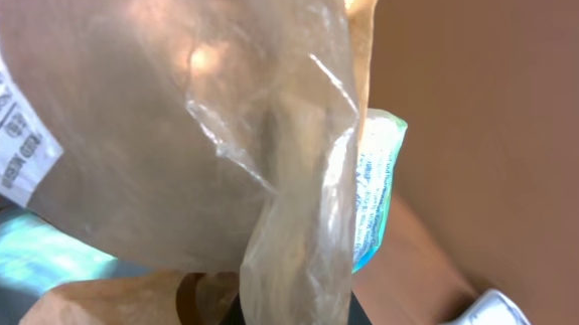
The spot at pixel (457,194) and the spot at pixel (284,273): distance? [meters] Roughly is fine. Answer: 0.63
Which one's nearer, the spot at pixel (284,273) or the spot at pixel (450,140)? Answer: spot at pixel (284,273)
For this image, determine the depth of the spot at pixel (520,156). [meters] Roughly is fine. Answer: 0.50
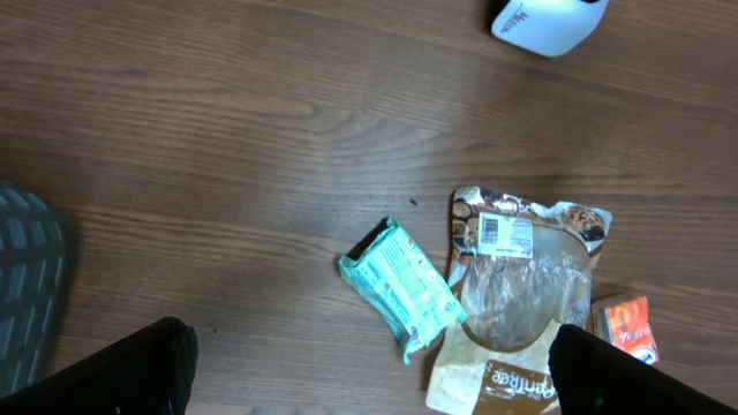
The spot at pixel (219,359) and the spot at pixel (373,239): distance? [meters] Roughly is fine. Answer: 0.18
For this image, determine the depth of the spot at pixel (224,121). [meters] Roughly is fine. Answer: 0.34
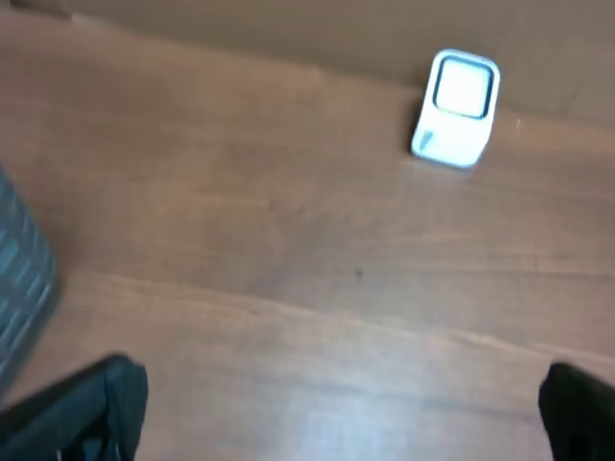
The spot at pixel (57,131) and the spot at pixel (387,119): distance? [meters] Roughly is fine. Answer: 0.42
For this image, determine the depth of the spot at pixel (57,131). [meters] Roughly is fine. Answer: 0.53
